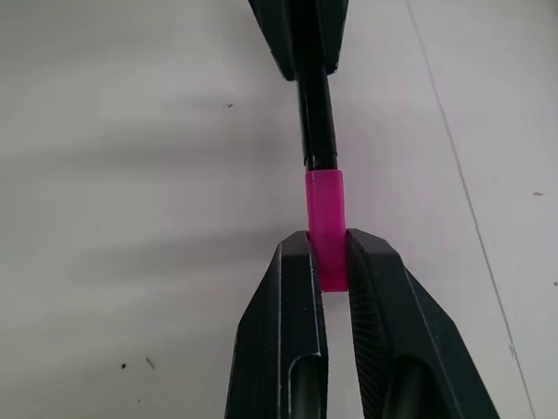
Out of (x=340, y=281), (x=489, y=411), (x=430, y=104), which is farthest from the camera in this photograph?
(x=430, y=104)

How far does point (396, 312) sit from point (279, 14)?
85 millimetres

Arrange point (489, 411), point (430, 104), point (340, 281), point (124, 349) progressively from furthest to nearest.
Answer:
1. point (430, 104)
2. point (124, 349)
3. point (340, 281)
4. point (489, 411)

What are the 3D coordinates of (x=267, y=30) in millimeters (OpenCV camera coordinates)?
(-3, -52, 105)

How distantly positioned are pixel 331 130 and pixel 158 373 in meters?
0.118

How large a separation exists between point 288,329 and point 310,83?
0.239 ft

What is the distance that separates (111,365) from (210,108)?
0.123 m

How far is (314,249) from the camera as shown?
96mm

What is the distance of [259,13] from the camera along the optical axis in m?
0.103

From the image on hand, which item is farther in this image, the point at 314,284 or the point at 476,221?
the point at 476,221

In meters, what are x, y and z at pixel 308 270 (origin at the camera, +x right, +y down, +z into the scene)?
(0.006, 0.012, 0.074)

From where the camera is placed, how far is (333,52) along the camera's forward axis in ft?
0.358

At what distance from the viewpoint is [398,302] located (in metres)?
0.066

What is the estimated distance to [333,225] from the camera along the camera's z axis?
3.79 inches

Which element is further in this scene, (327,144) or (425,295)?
(327,144)

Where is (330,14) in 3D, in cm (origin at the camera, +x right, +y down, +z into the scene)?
(1.5, -5.6, 10.4)

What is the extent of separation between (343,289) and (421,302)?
31 millimetres

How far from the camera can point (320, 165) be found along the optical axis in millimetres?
101

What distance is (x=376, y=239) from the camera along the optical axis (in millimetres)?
88

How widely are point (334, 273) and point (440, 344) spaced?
37 millimetres

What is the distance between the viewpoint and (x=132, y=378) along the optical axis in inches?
5.60

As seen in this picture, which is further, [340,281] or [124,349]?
[124,349]

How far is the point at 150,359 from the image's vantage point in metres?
0.146
